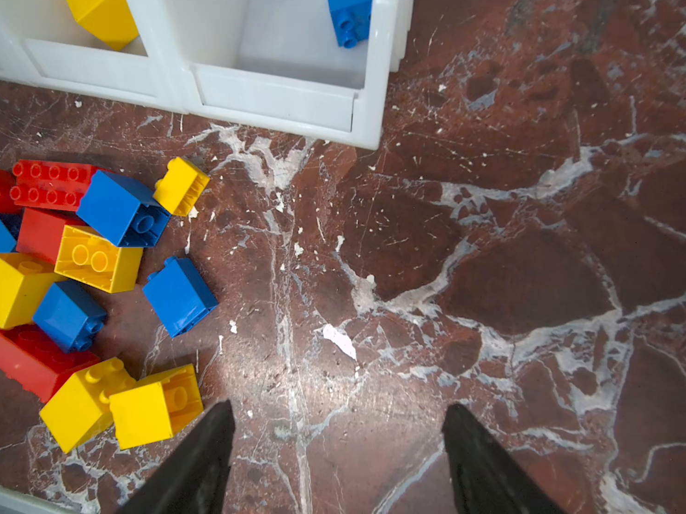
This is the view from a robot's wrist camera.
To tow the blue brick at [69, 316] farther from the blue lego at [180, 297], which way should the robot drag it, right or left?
left
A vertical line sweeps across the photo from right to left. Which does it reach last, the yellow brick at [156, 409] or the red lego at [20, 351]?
the red lego
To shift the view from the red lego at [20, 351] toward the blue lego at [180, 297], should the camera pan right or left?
right
